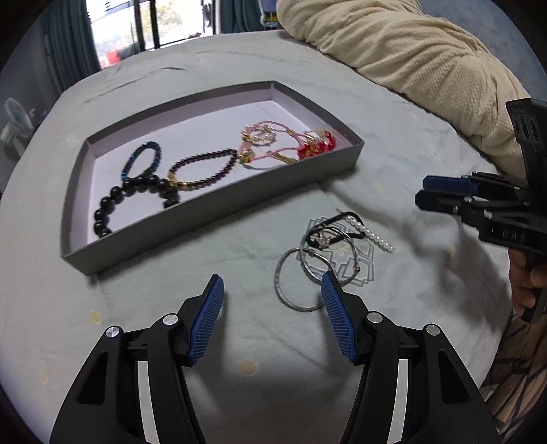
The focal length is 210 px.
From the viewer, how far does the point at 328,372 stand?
0.351ft

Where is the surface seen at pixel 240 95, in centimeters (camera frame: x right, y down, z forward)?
(-4.9, -19.2, 26.5)

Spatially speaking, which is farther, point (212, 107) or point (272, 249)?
point (212, 107)

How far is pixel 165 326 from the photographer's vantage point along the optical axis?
0.223 feet

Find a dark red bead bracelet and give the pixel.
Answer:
(205,169)

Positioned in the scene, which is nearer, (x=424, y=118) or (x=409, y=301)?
(x=409, y=301)

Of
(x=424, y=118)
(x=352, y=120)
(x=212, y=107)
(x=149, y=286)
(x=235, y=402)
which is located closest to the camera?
(x=235, y=402)

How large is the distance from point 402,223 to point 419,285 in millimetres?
65

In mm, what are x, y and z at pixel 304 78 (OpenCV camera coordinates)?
(65, -314, 362)

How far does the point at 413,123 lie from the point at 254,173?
37.4 cm

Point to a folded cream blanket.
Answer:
(410, 55)

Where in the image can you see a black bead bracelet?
(137, 191)

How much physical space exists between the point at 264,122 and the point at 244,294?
214mm

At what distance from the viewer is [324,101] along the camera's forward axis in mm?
302

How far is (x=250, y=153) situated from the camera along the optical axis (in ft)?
0.689

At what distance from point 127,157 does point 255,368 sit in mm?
254

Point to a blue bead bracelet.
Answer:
(144, 159)

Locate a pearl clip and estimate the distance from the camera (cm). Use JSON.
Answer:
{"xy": [371, 234], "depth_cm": 17.3}

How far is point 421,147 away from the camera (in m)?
0.279

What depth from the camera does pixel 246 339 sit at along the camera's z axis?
11.8 cm

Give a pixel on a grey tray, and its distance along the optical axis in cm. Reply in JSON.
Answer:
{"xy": [212, 212], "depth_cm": 15.1}

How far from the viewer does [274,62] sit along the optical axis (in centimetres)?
42.0

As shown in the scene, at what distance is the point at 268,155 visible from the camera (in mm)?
213
